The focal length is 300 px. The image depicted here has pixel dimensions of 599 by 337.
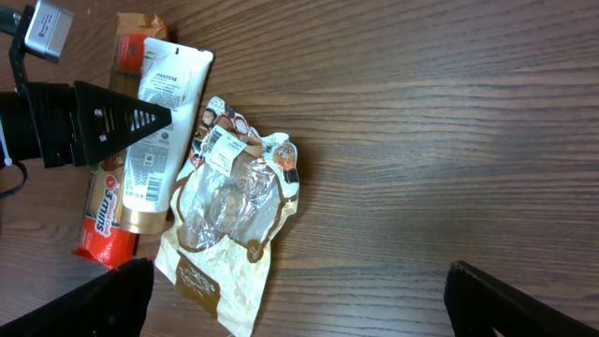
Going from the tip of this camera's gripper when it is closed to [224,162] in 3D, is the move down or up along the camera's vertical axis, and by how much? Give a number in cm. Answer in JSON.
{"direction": "up", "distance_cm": 3.9}

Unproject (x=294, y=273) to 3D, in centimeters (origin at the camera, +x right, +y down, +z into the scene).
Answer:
(-0.2, 10.8, 30.7)

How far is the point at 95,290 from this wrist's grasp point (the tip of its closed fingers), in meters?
0.053

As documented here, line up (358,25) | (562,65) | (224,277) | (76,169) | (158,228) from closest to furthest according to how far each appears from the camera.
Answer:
1. (562,65)
2. (358,25)
3. (224,277)
4. (158,228)
5. (76,169)

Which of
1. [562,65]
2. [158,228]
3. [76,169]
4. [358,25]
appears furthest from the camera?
[76,169]

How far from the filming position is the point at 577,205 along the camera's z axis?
0.221 metres

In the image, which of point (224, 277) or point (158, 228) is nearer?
point (224, 277)

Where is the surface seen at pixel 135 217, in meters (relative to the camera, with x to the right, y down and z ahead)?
(-0.179, 0.056, 0.335)

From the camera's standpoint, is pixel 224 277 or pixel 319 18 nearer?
pixel 319 18

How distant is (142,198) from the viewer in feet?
1.089

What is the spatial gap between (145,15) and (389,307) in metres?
0.404

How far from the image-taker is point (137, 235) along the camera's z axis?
39.2 centimetres

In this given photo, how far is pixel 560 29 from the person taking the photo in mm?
224

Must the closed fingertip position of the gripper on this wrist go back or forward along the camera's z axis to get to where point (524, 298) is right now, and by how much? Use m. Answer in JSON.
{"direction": "back", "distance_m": 0.027}

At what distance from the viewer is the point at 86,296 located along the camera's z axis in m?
0.069

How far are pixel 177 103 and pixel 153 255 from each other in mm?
194

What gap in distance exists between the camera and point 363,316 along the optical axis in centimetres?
28.1

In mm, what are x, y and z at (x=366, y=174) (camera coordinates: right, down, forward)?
(64, 7, 279)

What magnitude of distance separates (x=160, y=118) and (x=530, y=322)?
301 mm

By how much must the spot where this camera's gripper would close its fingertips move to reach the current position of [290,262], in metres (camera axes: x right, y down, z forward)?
(-0.006, 0.062, 0.214)

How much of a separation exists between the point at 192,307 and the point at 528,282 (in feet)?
1.105

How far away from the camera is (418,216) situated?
0.262 m

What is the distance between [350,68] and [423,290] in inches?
8.22

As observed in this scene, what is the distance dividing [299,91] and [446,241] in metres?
0.192

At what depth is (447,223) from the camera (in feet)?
0.832

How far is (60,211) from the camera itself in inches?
17.88

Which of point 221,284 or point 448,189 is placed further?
point 221,284
